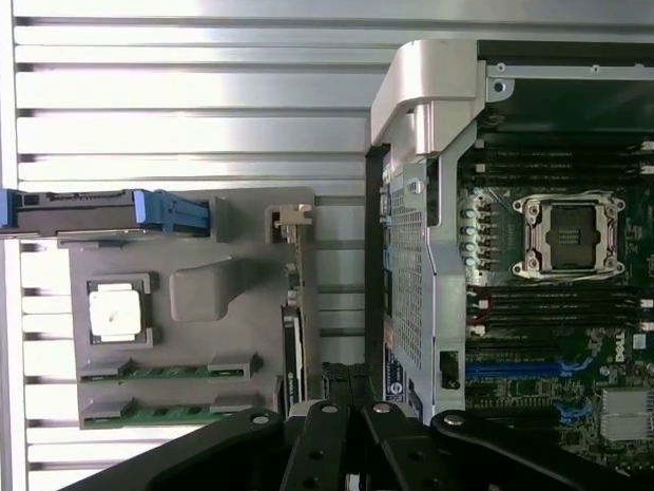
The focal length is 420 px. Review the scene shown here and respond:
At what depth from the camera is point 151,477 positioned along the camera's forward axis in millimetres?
76

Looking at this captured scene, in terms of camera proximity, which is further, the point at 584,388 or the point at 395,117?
the point at 584,388

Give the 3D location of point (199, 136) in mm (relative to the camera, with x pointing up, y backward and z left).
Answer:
(98, -374, 114)

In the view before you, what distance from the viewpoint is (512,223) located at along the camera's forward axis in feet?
1.19

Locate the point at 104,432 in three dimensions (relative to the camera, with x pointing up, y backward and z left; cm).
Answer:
(-17.2, -37.7, 20.4)

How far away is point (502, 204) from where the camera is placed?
361mm

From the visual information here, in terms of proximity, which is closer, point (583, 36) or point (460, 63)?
point (460, 63)

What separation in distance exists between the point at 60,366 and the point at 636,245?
0.53 meters

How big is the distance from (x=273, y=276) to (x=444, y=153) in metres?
0.20

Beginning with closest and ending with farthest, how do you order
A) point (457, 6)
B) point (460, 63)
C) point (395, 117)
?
1. point (460, 63)
2. point (395, 117)
3. point (457, 6)

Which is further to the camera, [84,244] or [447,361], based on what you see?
[84,244]

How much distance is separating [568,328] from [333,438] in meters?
0.35

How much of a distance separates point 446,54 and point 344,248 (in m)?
0.20

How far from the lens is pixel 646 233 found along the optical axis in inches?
14.42

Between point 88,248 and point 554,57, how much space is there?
1.229 ft

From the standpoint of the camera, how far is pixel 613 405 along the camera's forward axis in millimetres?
363

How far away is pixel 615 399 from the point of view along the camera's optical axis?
1.192 ft

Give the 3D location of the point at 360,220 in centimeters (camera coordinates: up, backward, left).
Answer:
(2.3, -37.9, -3.0)

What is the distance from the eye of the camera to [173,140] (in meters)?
0.37

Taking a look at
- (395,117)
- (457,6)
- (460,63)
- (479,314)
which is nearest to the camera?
(460,63)

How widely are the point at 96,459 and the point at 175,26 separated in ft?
1.32

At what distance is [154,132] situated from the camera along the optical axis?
1.222 feet

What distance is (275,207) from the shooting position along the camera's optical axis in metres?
0.33
